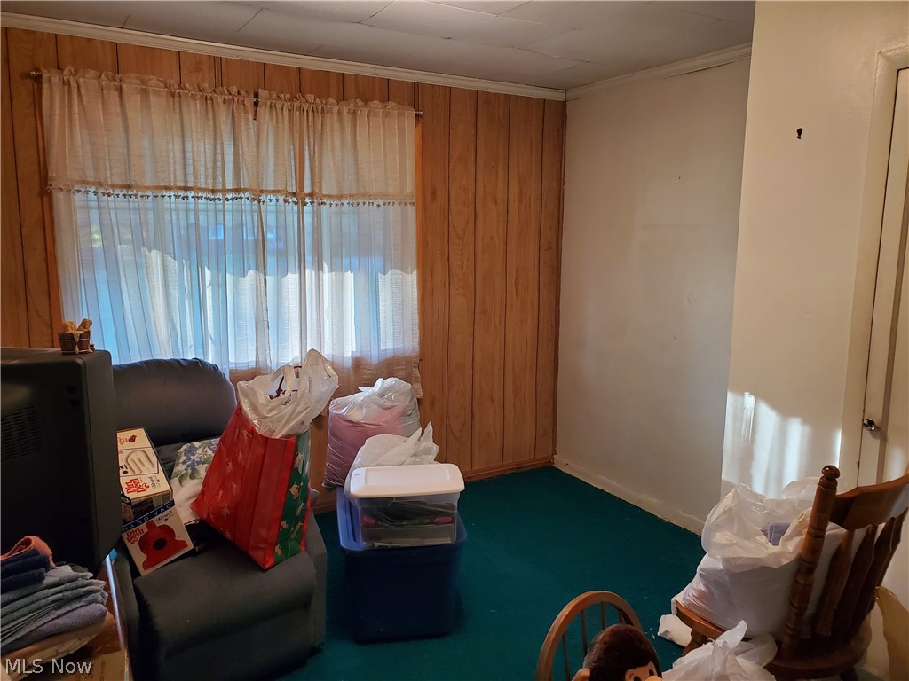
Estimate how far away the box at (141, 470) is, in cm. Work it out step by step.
Edges: (132, 429), (139, 518)
Physical size ≈ 34.1 cm
Size in the image = sqrt((139 - 132)^2 + (518 - 429)^2) = 89 px
Focal length ≈ 680 px
Depth = focal length * physical size / size in the image = 680 * 34.1 / 89 = 260.5 cm
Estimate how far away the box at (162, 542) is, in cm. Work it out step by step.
Edges: (129, 554), (185, 525)
Physical size ≈ 21.5 cm
Size in the image = sqrt((185 - 129)^2 + (554 - 525)^2) = 63 px
Depth = focal length * physical size / size in the image = 680 * 21.5 / 63 = 232.1 cm
